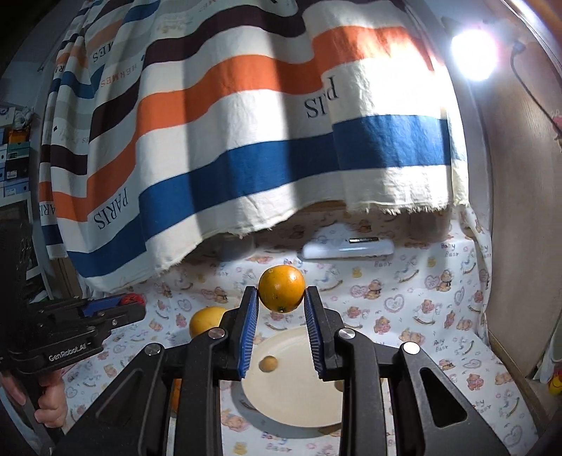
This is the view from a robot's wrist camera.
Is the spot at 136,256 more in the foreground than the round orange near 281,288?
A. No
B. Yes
A. No
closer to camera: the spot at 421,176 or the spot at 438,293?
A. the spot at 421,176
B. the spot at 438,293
A. the spot at 421,176
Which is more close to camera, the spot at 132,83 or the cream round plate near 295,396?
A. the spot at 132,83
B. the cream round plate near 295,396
B. the cream round plate near 295,396
